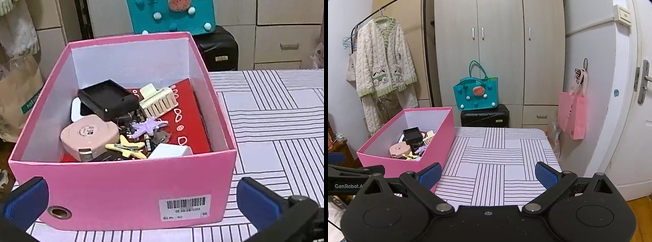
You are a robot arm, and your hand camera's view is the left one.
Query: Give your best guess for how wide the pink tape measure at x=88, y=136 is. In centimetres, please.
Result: 7.7 cm wide.
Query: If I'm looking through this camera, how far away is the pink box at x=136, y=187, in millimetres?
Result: Roughly 259 mm from the viewpoint.
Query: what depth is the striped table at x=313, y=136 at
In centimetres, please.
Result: I'd estimate 39.3 cm.
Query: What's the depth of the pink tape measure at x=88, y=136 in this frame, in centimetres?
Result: Approximately 39.3 cm.
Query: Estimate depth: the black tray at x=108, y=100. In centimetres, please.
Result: Estimated at 44.6 cm.
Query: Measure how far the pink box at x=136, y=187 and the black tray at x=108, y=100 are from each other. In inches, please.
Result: Around 8.3 in.
